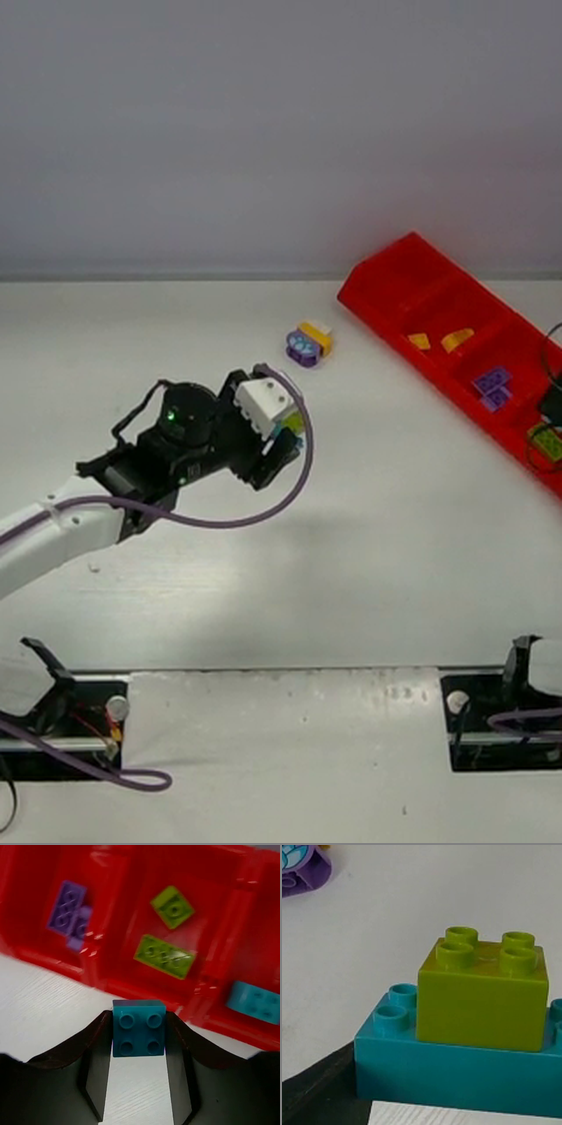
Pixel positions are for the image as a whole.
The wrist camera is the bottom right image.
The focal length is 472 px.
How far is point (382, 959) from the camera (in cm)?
36.0
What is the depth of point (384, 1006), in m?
0.131
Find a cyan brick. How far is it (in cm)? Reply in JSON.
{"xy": [478, 1069], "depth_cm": 11.9}
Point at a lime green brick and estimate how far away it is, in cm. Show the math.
Location: (482, 991)
Edge pixels: (418, 982), (548, 994)
Span in pixels = sqrt((548 - 418)**2 + (994 - 982)**2) = 131 px
Physical span ~ 3.1 cm
Depth = focal length * physical span / span in pixels = 472 * 3.1 / 131 = 11.2 cm
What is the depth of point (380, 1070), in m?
0.121
